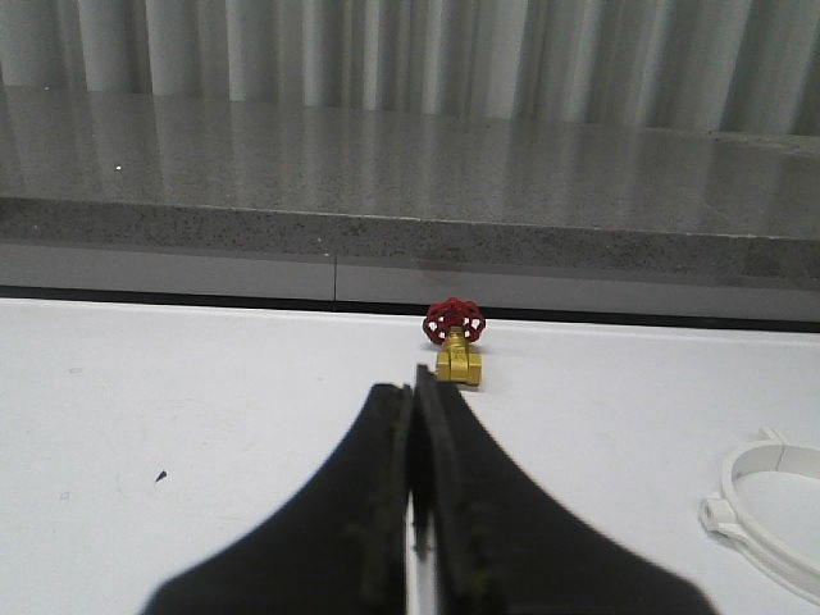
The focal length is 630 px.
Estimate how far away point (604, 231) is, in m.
0.554
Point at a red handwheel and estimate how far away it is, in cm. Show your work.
Position in the image: (454, 313)
Edges: (424, 321), (484, 319)
Size in the image = √((484 - 424)² + (321 - 319)²) = 60 px
Physical size ≈ 5.0 cm
Distance = focal length × physical size / size in the image = 630 × 5.0 / 60 = 52.5 cm
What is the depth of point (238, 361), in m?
0.504
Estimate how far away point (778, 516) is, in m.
0.375
